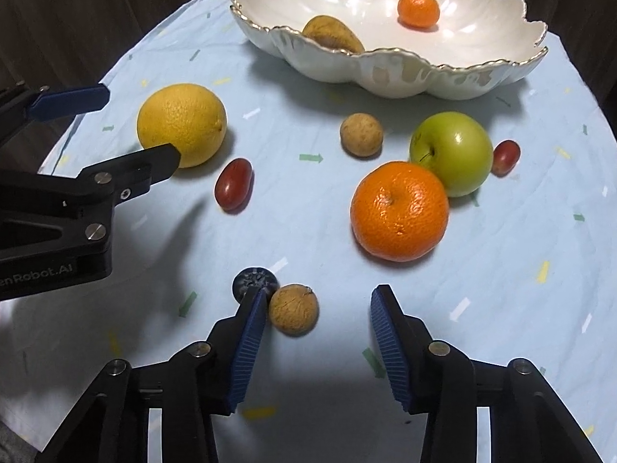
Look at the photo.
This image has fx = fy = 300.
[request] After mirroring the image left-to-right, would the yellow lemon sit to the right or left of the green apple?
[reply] right
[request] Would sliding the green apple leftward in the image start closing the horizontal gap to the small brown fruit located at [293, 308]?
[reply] yes
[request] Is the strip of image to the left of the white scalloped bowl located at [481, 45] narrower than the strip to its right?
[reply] no
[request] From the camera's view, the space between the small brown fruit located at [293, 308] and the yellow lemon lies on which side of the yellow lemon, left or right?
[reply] right
